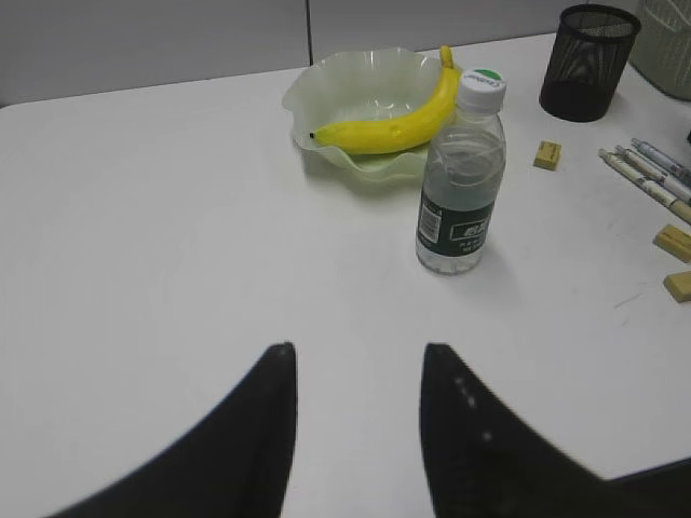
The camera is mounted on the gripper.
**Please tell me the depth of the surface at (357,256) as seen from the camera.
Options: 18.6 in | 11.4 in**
18.6 in

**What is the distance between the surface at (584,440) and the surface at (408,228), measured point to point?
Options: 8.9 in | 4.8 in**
8.9 in

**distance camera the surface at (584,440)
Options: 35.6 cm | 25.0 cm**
35.6 cm

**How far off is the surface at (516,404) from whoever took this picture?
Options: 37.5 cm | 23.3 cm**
37.5 cm

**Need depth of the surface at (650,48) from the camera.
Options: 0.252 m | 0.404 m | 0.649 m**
0.649 m

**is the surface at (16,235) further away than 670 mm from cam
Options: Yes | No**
No

